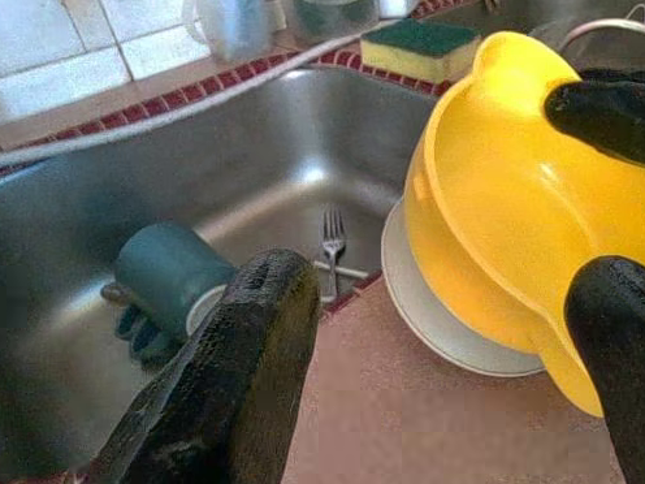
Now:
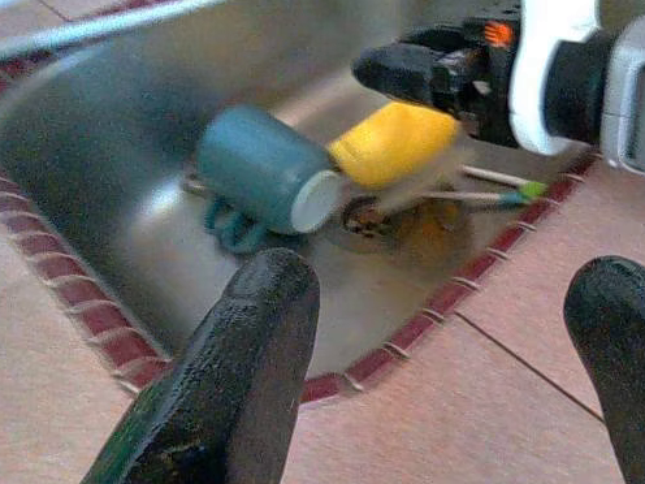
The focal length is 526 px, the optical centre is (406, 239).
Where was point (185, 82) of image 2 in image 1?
[109, 202]
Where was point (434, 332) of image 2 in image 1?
hidden
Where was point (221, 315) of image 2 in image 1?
on the gripper
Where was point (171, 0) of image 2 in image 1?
[97, 133]
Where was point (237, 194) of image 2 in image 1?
[148, 302]
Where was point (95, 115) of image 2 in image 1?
[16, 231]
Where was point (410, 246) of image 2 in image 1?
hidden
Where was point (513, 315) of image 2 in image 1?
hidden
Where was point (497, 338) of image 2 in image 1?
hidden
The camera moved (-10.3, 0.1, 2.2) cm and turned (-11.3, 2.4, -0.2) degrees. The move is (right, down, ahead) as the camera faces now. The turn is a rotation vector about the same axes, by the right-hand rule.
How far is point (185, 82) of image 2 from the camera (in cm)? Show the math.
Match in image 1: (109, 202)
Lens distortion: small
With the camera's turn undone = (109, 202) rotated by (11.3, -2.4, 0.2) degrees = (68, 91)
Parallax in x = 68 - 185 = -117 px
Pixels from centre = 68 - 406 = -338 px
Depth = (focal length · move right - pixels from centre · move ahead) / parallax = (526 · (-10.3) - (-338) · 2.2) / (-117) = (-5417.8 - (-743.6)) / (-117) = -4674.2 / (-117) = 40.0 cm
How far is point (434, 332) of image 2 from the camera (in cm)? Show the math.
Match in image 1: hidden, so can't triangulate
Depth ≈ 18.5 cm
